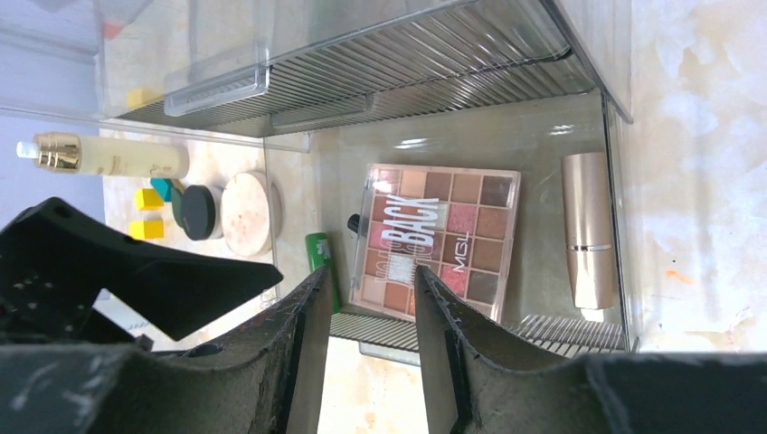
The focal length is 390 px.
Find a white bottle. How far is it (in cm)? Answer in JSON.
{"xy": [68, 153], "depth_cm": 39.5}
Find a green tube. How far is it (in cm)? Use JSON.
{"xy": [317, 243], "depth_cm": 32.2}
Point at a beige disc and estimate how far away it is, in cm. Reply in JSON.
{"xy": [246, 223], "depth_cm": 39.5}
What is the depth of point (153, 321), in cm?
22.0
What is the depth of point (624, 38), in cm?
19.3
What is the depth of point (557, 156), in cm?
22.4
